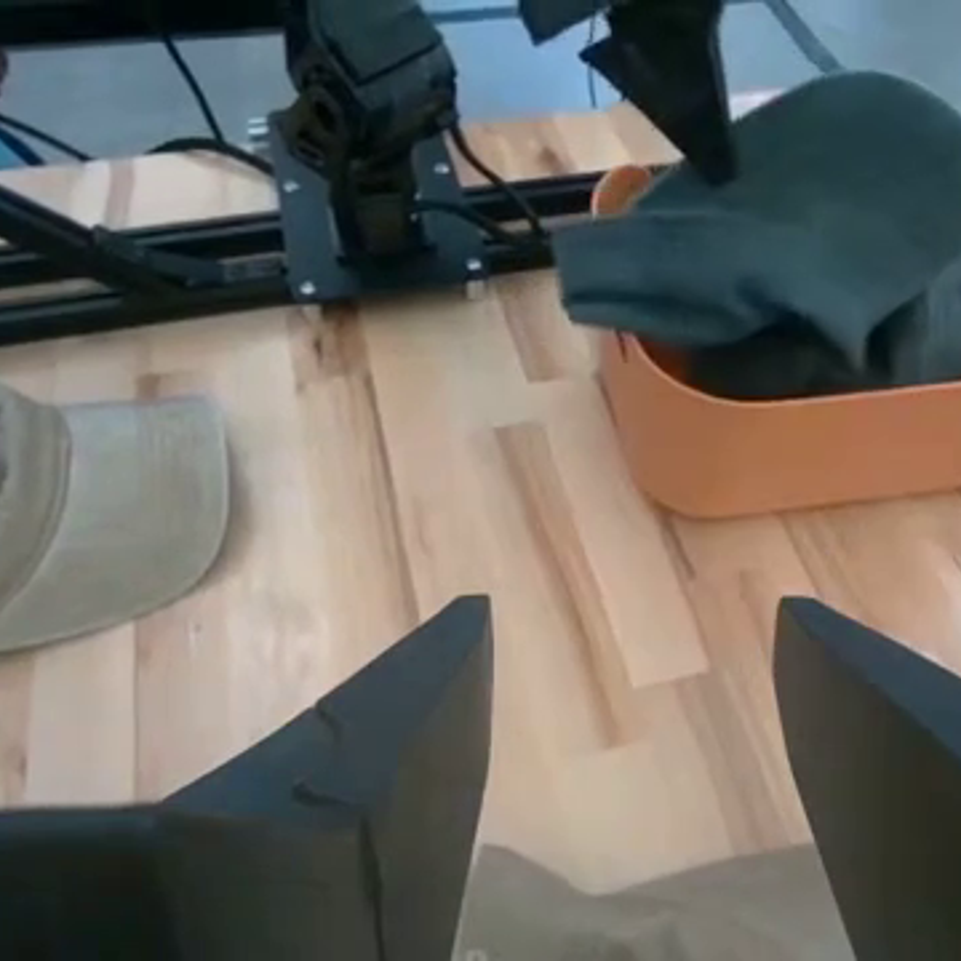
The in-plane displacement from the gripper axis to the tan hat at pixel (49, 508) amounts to 25.4 centimetres to the left and 9.8 centimetres down.
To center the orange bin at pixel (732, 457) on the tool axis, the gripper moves 7.3 centimetres to the right and 8.1 centimetres down.
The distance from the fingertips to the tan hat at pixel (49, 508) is 39.2 centimetres.
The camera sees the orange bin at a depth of 42.5 centimetres.
